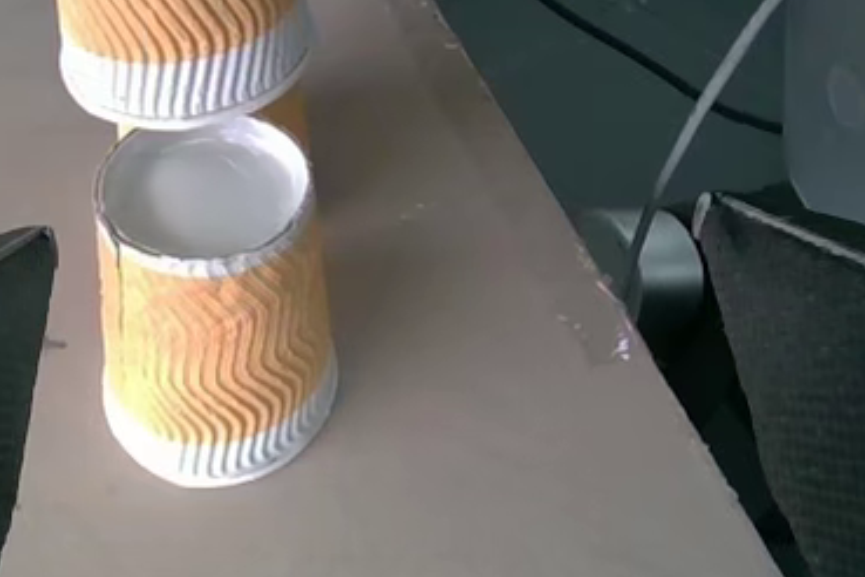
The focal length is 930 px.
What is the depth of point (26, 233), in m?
0.094
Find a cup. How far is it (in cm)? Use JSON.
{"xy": [216, 374], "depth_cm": 23.1}
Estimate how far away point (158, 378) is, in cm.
23.5
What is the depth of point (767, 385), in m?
0.088
